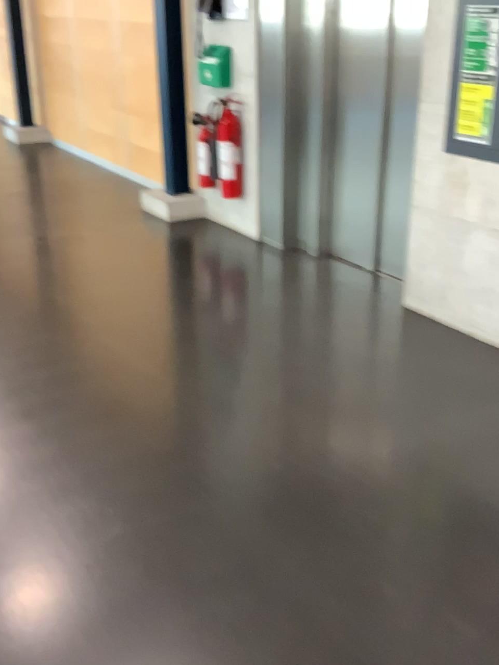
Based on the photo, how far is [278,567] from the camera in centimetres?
239

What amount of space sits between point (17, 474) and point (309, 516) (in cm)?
103

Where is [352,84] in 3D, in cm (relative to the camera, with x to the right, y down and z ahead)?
(61, -146, 499)

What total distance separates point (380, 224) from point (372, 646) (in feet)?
10.8

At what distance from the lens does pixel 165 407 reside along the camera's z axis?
3.37 meters

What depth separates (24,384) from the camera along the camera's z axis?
361cm

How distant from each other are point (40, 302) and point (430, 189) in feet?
7.14

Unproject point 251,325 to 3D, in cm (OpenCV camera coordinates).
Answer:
(1, -3, 423)

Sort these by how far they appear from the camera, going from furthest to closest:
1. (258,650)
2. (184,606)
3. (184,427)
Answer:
1. (184,427)
2. (184,606)
3. (258,650)

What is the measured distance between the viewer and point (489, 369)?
372cm

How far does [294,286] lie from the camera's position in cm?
484

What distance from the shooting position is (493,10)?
3.59m

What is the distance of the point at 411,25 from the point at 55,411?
2784mm

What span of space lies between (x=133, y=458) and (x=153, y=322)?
1.40 metres

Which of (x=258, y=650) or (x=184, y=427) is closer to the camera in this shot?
(x=258, y=650)

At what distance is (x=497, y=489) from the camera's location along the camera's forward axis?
9.10 feet

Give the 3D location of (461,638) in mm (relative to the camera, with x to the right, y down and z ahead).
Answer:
(547, 787, 2104)

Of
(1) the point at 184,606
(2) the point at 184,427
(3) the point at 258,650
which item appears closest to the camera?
(3) the point at 258,650

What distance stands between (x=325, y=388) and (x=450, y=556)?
122 cm

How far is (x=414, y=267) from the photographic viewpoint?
172 inches

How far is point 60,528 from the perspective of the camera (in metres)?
2.58
